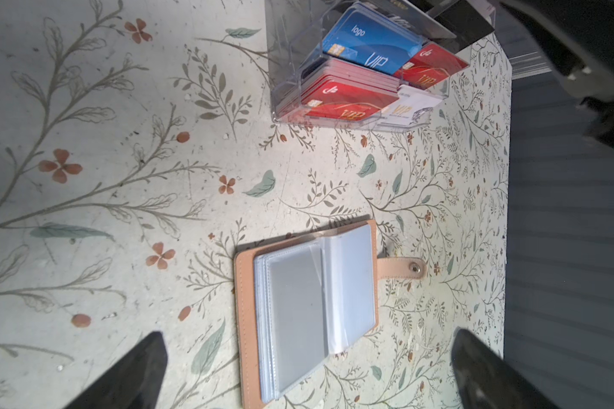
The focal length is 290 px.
Where does the card near [365, 40] sit relative to the end effector, in its frame, along all three axes?
Right 0.041 m, then up 0.081 m, then forward 0.147 m.
What is the remaining forward travel for the fingers to reach the small strap?
Roughly 0.169 m.
Horizontally speaking, is the small strap right of the tool tip? (Y/N)
Y.
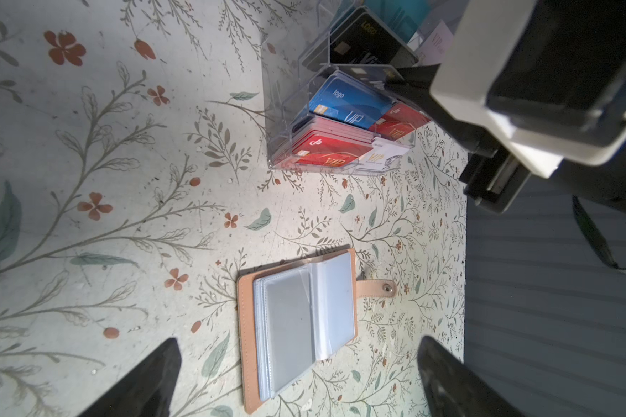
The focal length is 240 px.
What is the remaining forward travel for the fingers to reach the card holder near [296, 298]?
Roughly 0.106 m.
Horizontally speaking, is the small strap near [369, 288] right of the tool tip? (Y/N)
Y.
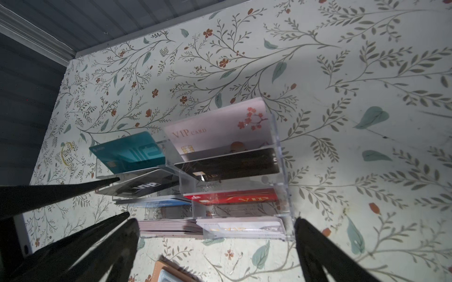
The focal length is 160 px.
What is the remaining forward travel for the fingers to reach the black VIP card near [253, 162]?
Roughly 0.048 m.
Horizontally speaking, is the black VIP card near [253, 162] right of the tool tip? (Y/N)
Y.
